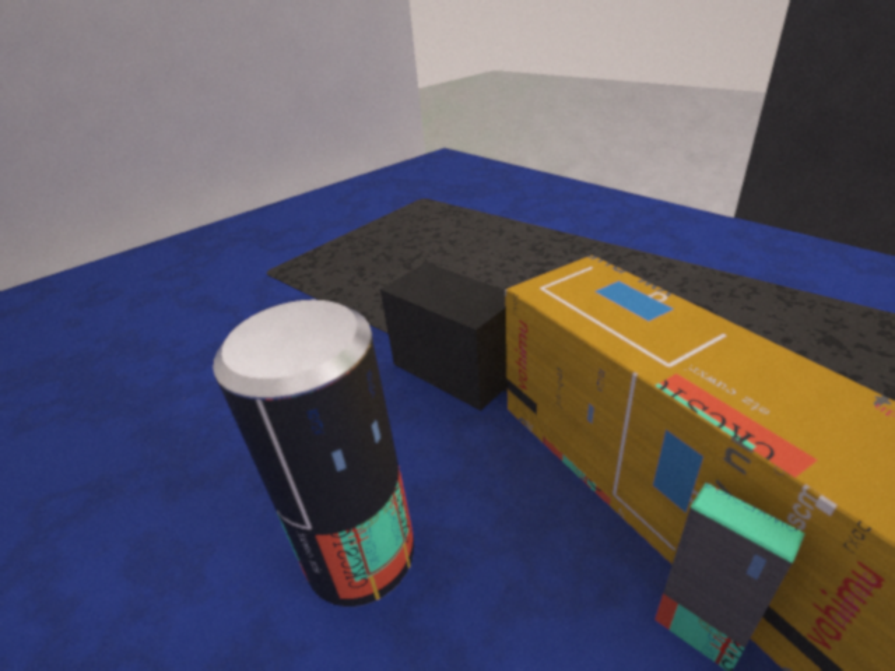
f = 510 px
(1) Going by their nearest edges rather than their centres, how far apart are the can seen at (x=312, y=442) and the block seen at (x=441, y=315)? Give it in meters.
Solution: 0.088
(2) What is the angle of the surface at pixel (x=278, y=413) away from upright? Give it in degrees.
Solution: 0
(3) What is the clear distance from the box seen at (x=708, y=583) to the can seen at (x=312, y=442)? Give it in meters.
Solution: 0.108
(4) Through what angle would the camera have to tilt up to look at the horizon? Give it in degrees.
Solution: 35
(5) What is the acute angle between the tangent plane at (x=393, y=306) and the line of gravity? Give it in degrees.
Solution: 0
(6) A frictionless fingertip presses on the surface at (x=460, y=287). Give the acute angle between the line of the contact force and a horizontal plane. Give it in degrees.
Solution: 90
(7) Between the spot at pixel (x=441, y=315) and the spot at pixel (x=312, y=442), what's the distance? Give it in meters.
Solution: 0.150
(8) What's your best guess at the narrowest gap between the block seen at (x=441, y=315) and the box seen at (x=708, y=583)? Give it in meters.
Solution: 0.143
